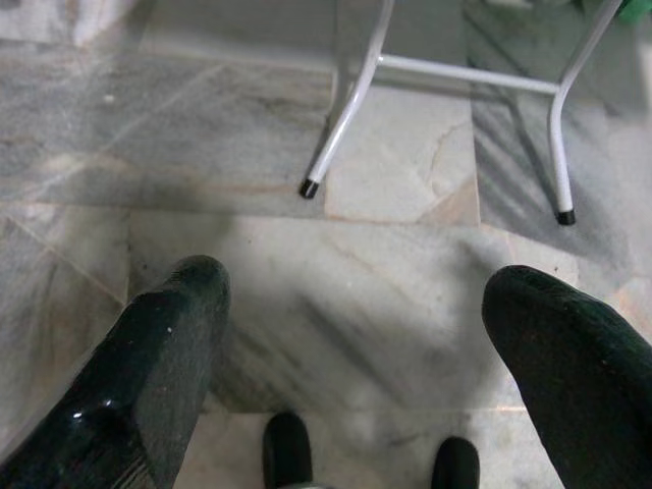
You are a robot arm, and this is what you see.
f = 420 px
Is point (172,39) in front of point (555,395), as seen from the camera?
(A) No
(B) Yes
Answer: (A) No
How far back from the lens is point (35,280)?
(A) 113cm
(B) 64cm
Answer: (B) 64cm
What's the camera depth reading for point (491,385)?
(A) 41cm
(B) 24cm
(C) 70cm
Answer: (C) 70cm
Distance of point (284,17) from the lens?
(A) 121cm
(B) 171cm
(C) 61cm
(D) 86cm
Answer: (D) 86cm
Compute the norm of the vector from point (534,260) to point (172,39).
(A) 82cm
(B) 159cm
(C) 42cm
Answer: (A) 82cm
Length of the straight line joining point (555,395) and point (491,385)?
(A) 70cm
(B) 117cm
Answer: (A) 70cm
